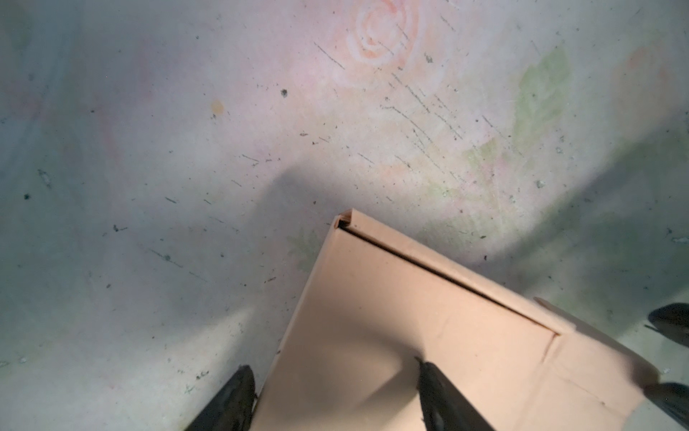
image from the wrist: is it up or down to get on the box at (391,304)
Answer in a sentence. To face the box head-on, the arm should shift in its camera frame up.
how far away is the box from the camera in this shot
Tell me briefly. The image puts the box at a depth of 8.6cm.
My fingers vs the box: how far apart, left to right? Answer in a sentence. Relative to the jaws, the side-to-side position of the box is 1.9cm to the right.
